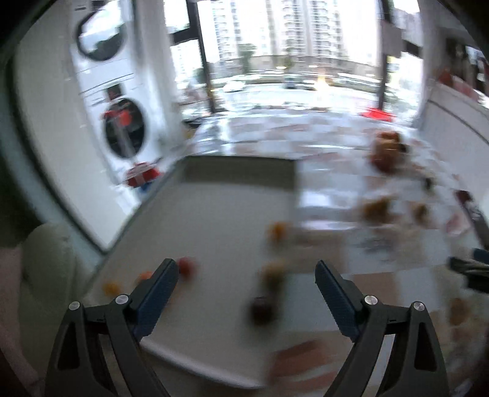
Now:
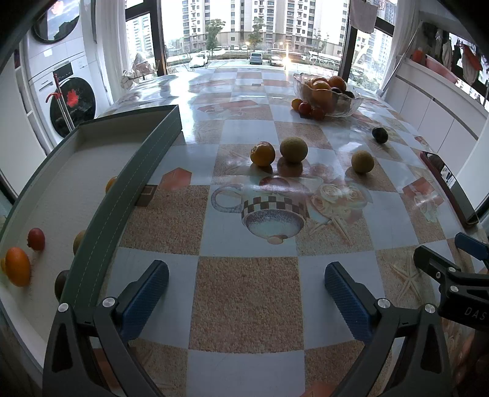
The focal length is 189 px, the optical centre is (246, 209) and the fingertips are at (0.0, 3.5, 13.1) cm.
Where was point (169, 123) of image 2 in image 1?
[297, 176]
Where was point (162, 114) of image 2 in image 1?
[281, 165]
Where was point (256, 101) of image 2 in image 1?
[341, 153]
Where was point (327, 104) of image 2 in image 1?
[393, 159]
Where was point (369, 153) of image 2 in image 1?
[424, 202]
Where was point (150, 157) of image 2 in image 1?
[294, 206]
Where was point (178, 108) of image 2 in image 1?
[297, 163]
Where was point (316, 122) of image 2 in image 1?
[386, 174]
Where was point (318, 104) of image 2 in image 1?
[386, 160]
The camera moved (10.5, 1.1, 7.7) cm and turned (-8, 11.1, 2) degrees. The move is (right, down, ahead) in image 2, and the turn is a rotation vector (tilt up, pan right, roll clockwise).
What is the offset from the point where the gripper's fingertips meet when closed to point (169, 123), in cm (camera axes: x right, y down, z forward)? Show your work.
Match in image 1: (297, 176)
Lens distortion: too large to triangulate
Depth by eye ≈ 18.0 cm
Right of the camera ≈ -8.5 cm
Down from the camera ≈ -9.5 cm
From the fingertips = (right, down, depth) − fingertips = (-8.5, -9.5, 18.0) − (0.0, 3.5, 13.1) = (-8.5, -13.0, 4.9) cm
Would closing now pinch that exact spot? no
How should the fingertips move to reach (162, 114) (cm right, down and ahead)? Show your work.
Match in image 1: (281, 165)
Lens distortion: too large to triangulate
Depth by eye ≈ 20.0 cm
Right of the camera ≈ -10.6 cm
Down from the camera ≈ -12.0 cm
From the fingertips = (right, down, depth) − fingertips = (-10.6, -12.0, 20.0) − (0.0, 3.5, 13.1) = (-10.6, -15.5, 6.9) cm
Would closing now pinch that exact spot? no
